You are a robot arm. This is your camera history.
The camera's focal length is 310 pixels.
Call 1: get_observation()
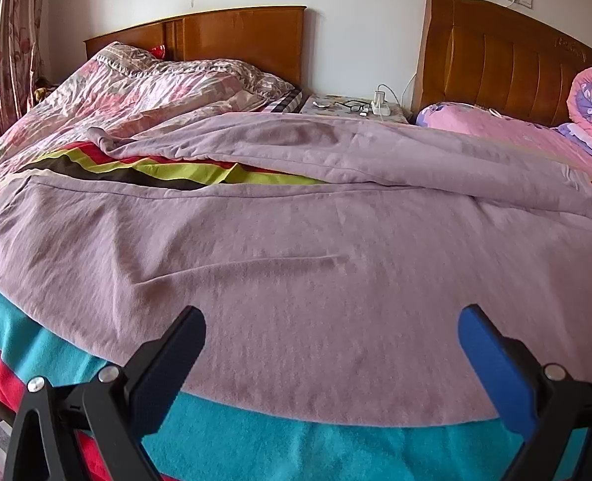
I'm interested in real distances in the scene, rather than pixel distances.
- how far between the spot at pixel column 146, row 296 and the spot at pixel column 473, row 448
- The 3D distance between the spot at pixel column 146, row 296 and the spot at pixel column 473, row 448 comes to 24.0 centimetres.
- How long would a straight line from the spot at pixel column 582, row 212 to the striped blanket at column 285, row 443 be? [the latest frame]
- The distance from the spot at pixel column 582, row 212 to the striped blanket at column 285, row 443 is 45.0 centimetres.
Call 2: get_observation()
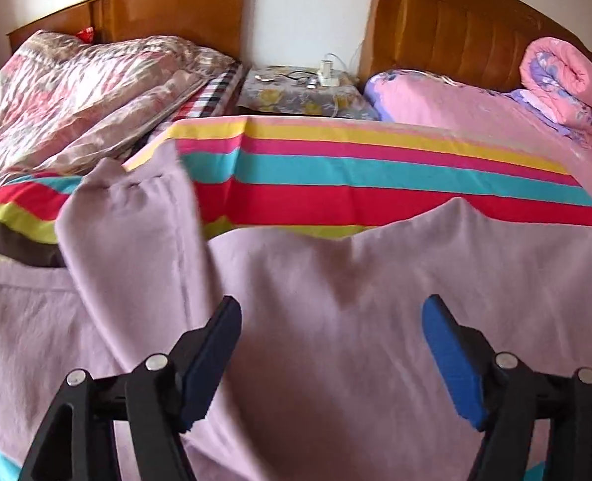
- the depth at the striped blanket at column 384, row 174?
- Relative to the camera, the striped blanket at column 384, row 174 sits at a depth of 37.0 centimetres.
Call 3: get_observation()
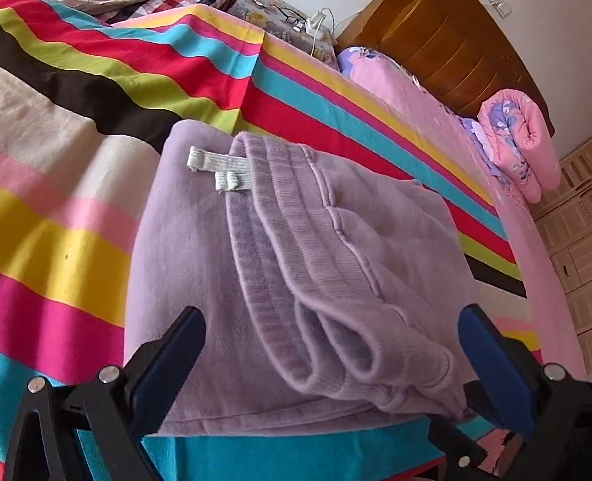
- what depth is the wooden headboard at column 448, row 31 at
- Judging by eye, the wooden headboard at column 448, row 31 is 113.0 centimetres from the camera.
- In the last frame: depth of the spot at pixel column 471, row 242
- The distance from the camera to the spot at pixel column 471, row 242 is 48.7 centimetres.
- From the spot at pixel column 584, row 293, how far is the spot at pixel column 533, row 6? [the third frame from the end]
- distance from the spot at pixel column 584, row 293 to the spot at pixel column 533, row 6 is roughly 179.7 centimetres
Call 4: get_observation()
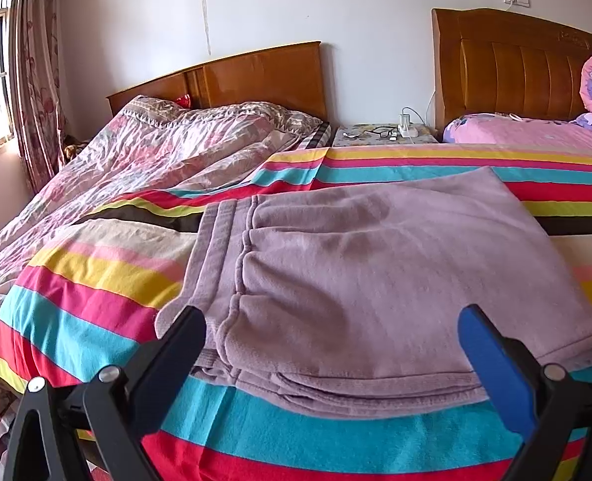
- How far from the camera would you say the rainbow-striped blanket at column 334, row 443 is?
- The depth at the rainbow-striped blanket at column 334, row 443 is 16.1 centimetres.
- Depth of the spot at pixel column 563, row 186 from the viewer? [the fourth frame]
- The distance between the lens and the spot at pixel column 563, row 186 is 35.5 centimetres.
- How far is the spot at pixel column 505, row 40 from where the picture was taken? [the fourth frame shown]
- The camera sees the spot at pixel column 505, row 40 at a depth of 103.2 centimetres.
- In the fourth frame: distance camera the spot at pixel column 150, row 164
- Seen from the camera, the spot at pixel column 150, row 164 lies at a depth of 131.6 centimetres.
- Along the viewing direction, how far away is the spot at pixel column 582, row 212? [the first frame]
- The distance between the lens and the spot at pixel column 582, row 212 is 28.4 centimetres.
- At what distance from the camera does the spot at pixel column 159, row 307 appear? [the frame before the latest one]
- The spot at pixel column 159, row 307 has a depth from the camera of 14.8 centimetres.
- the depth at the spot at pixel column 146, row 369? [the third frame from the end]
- The depth at the spot at pixel column 146, row 369 is 7.3 centimetres.
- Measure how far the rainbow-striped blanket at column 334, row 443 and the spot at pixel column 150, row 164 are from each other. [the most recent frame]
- The real-world distance between the rainbow-striped blanket at column 334, row 443 and the spot at pixel column 150, row 164 is approximately 144.4 centimetres.
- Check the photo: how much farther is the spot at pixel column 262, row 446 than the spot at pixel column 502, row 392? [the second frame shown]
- The difference in camera distance, the spot at pixel column 262, row 446 minus the spot at pixel column 502, row 392, is 9.7 centimetres.
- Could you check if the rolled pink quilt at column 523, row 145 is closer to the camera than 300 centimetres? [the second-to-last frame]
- yes
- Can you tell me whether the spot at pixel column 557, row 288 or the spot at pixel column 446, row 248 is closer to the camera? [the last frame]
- Of the spot at pixel column 557, row 288 and the spot at pixel column 446, row 248, the camera is closer to the spot at pixel column 557, row 288.
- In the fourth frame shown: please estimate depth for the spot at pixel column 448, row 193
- The spot at pixel column 448, row 193 is at a depth of 29.7 centimetres.
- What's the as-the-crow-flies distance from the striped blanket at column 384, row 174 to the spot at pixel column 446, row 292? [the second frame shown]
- Between the striped blanket at column 384, row 174 and the spot at pixel column 446, row 292, the distance is 18.2 centimetres.
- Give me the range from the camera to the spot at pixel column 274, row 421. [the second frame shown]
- The image puts the spot at pixel column 274, row 421 at a depth of 16.7 centimetres.
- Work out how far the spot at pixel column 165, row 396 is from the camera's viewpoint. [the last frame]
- The estimated depth of the spot at pixel column 165, row 396 from the camera is 7.9 centimetres.
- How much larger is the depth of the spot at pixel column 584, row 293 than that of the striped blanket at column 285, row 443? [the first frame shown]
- Relative to the camera, the spot at pixel column 584, row 293 is deeper than the striped blanket at column 285, row 443 by 5.3 centimetres.
